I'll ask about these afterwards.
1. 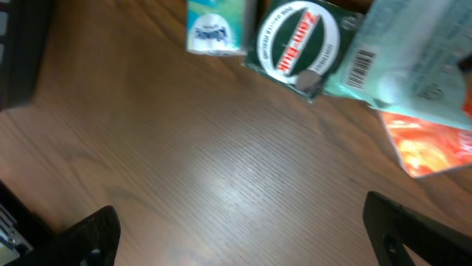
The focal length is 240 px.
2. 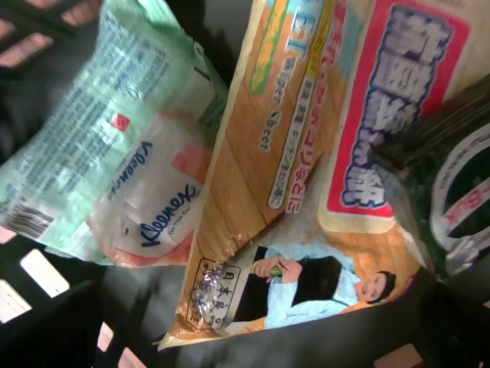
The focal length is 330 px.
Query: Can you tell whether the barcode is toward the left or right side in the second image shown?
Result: left
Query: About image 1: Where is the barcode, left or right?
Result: right
